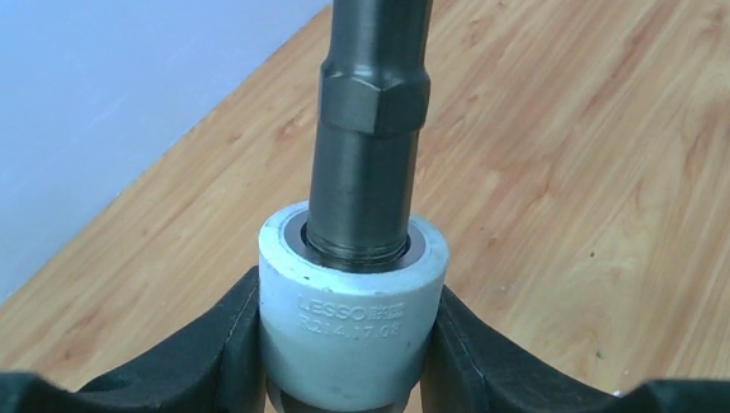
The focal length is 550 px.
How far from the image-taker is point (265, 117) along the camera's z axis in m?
0.655

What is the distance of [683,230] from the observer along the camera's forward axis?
0.371 m

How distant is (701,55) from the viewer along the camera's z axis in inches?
18.76

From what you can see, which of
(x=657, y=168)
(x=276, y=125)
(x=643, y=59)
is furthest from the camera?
(x=276, y=125)

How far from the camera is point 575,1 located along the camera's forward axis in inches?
23.46

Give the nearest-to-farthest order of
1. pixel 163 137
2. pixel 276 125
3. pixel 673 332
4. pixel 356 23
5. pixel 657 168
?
pixel 356 23 → pixel 673 332 → pixel 657 168 → pixel 276 125 → pixel 163 137

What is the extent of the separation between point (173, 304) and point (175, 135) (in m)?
0.270

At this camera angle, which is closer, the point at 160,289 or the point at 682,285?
the point at 682,285

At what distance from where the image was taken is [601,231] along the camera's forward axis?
39.3 centimetres

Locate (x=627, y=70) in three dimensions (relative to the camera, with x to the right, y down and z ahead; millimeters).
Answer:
(237, -123, 495)

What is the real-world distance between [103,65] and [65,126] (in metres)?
0.079

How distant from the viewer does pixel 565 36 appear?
1.838ft

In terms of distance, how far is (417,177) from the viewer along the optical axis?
496 millimetres

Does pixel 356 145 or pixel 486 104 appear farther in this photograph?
pixel 486 104

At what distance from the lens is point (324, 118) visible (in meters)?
0.096

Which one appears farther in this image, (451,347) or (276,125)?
(276,125)

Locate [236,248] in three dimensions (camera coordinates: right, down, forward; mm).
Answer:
(-122, 40, 517)

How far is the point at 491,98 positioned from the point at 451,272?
204mm

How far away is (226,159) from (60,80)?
0.622ft

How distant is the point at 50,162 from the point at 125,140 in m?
0.085

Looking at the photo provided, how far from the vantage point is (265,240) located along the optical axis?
10.3cm

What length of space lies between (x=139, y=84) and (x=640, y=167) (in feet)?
1.748

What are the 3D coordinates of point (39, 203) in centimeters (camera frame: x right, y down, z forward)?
(-35.5, -0.3, 59.1)
